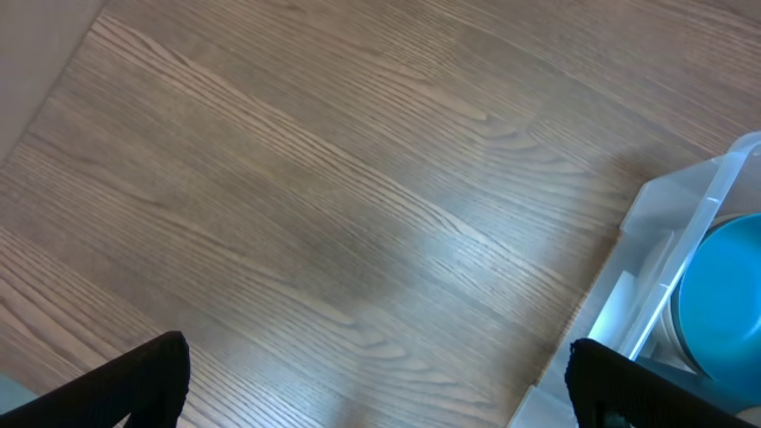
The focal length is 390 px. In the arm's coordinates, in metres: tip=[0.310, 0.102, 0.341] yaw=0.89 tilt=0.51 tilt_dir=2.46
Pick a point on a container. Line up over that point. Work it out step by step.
Container: pixel (709, 190)
Where the gripper would land: (379, 261)
Error right in the picture ~ 0.270 m
Error up in the picture ~ 0.070 m
Picture right, in the arm's axes = (cos(yaw), sin(yaw)) = (cos(0.89), sin(0.89)) = (0.629, 0.777)
Picture up, in the arm's axes = (-sin(yaw), cos(yaw)) = (-0.777, 0.629)
Move = error right * picture right + error up * picture up = 0.270 * (0.629, 0.777) + 0.070 * (-0.777, 0.629) = (0.115, 0.254) m
Target = tip + move = (0.310, 0.102) + (0.115, 0.254) = (0.425, 0.356) m
Distance to move = sqrt(0.115**2 + 0.254**2) = 0.279 m
Lined up before moving (within 0.02 m)? 0.279 >= 0.02, so no
